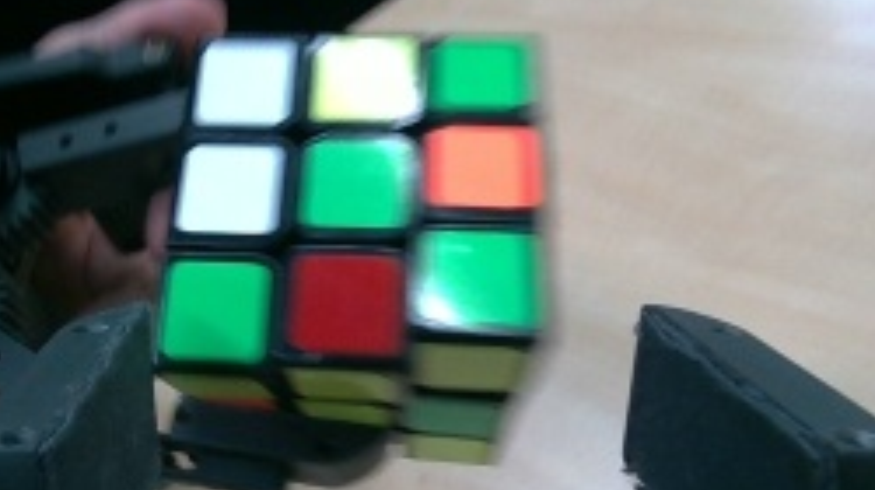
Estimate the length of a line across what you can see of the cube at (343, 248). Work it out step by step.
Actual span ≈ 5.5 cm
Endpoints: (169, 248), (540, 248)
Span in the image = 540 - 169 = 371 px
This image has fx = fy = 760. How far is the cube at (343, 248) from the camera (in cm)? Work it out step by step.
Distance = focal length * actual span / span in the image = 760 * 5.5 / 371 = 11.3 cm
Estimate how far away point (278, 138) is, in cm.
12.1
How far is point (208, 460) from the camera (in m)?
0.140
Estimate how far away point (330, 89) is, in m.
0.123
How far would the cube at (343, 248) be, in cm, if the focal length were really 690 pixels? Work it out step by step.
Distance = focal length * actual span / span in the image = 690 * 5.5 / 371 = 10.2 cm
